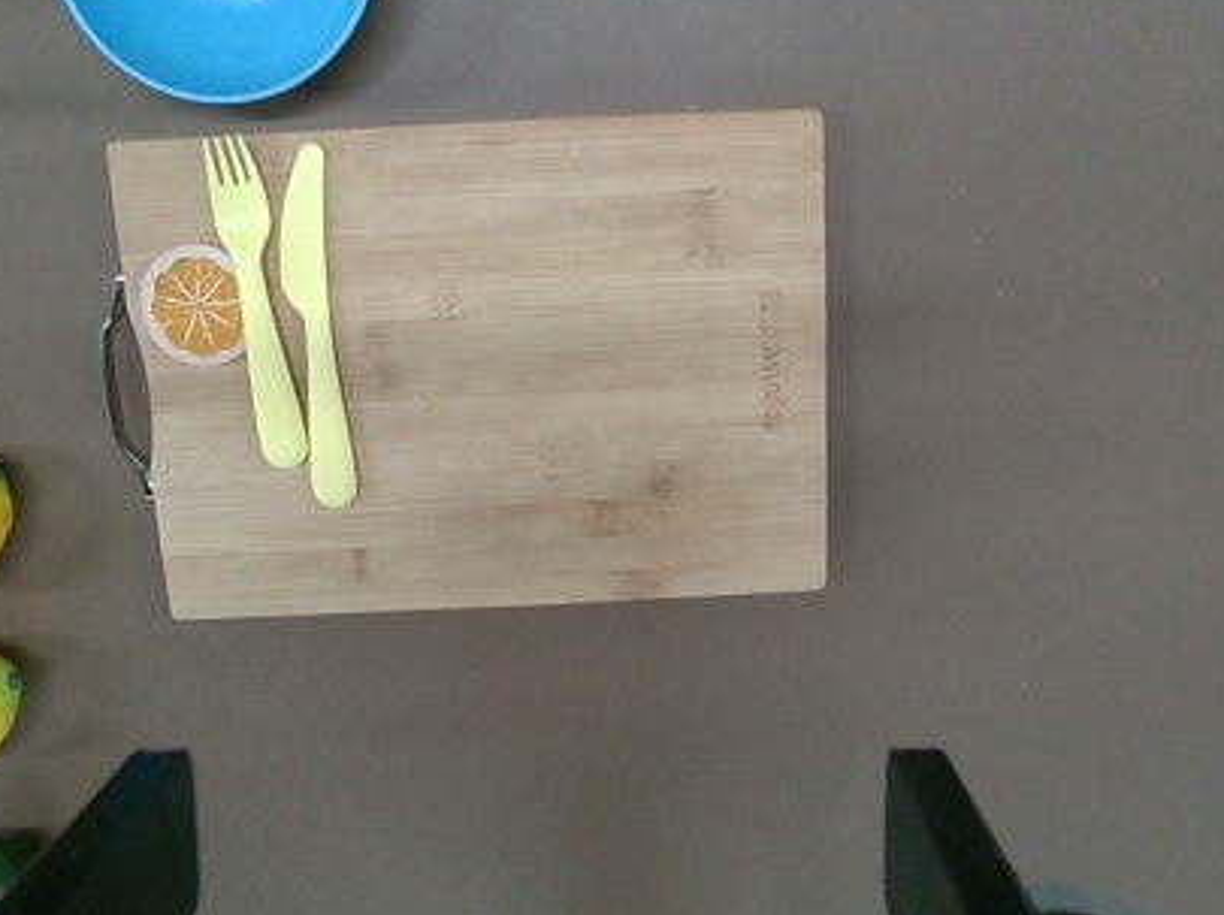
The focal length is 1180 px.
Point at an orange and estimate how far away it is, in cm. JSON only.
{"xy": [188, 297], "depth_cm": 54.3}
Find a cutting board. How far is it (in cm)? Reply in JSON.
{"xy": [584, 312], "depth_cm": 55.3}
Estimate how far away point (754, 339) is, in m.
0.556
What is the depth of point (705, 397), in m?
0.563
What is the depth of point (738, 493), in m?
0.573
